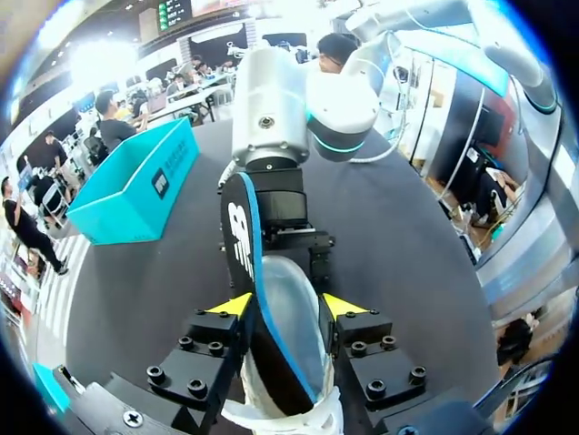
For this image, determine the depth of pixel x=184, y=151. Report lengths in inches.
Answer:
Roughly 18.6 inches.
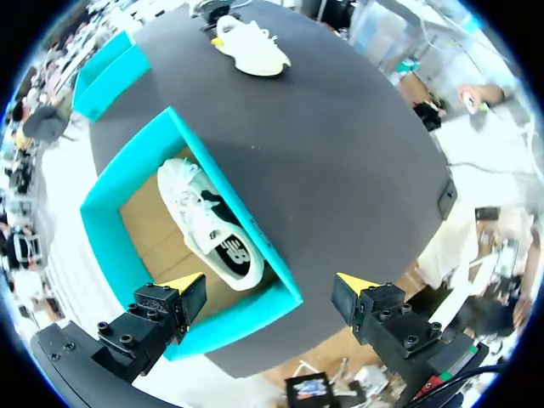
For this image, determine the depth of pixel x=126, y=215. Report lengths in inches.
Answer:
Roughly 13.7 inches.
